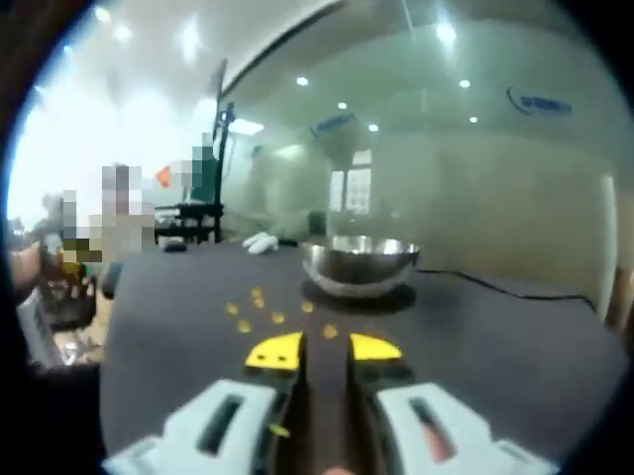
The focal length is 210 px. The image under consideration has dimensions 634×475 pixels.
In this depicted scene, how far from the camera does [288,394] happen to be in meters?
0.054

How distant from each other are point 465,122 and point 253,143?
1.264 metres

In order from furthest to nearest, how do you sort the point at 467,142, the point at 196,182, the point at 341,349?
the point at 196,182 > the point at 467,142 > the point at 341,349

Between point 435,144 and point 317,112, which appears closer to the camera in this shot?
point 435,144

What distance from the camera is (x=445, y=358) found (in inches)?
6.32

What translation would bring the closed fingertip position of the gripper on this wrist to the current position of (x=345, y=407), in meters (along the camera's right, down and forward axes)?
(0.002, 0.066, -0.013)

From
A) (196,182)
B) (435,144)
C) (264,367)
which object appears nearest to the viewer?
(264,367)

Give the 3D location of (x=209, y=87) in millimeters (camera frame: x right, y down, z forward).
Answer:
(-1487, -1949, 1792)

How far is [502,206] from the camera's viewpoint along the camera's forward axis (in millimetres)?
406

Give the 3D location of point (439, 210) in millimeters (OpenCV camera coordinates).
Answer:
(331, -89, 543)

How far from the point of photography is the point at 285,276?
43.3 centimetres

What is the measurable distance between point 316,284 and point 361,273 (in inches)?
6.02

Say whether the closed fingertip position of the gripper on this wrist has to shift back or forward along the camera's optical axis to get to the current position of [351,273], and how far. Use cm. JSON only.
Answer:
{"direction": "forward", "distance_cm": 13.4}

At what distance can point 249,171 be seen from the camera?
4.263ft

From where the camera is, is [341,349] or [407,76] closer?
[341,349]

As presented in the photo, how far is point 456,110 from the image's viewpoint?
0.450 metres

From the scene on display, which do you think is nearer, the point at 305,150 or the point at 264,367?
the point at 264,367

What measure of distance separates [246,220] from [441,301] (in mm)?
1300

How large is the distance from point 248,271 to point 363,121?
65.3 cm

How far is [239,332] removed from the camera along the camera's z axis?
20.4cm

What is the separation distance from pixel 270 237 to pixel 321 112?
61.5 centimetres

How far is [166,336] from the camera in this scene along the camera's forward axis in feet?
0.530

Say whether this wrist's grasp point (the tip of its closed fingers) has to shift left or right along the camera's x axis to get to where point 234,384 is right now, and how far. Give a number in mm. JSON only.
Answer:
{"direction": "left", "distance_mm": 43}

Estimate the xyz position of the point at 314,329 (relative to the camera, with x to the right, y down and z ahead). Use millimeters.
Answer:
(-14, 105, 231)

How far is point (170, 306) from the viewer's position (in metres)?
0.229

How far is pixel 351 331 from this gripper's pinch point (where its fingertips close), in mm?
114

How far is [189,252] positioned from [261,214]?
0.653 m
